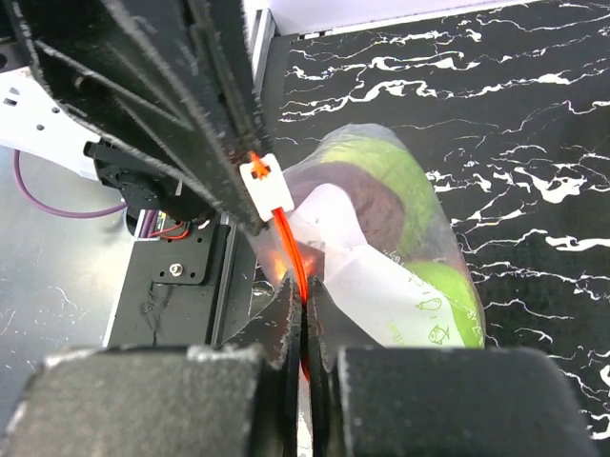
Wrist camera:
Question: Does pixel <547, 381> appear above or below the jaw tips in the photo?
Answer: below

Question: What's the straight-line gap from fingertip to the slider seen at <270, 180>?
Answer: 5.3 cm

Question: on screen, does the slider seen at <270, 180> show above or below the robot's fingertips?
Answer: above

